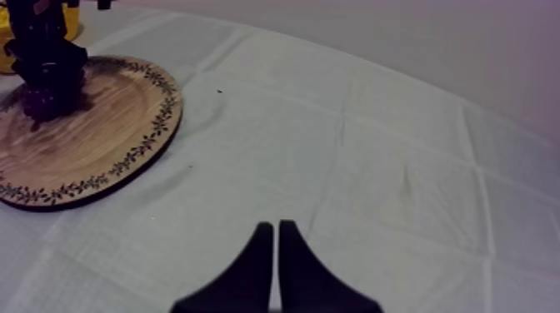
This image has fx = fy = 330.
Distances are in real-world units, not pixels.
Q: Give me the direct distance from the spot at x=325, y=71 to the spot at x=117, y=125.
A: 0.332 metres
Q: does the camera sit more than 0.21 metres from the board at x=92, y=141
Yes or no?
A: yes
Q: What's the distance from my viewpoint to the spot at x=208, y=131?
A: 0.367 metres
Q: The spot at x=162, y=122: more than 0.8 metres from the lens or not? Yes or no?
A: no
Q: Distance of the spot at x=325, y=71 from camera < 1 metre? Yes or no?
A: yes
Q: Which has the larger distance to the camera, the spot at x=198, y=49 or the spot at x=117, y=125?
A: the spot at x=198, y=49
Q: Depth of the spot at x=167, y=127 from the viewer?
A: 0.340 metres
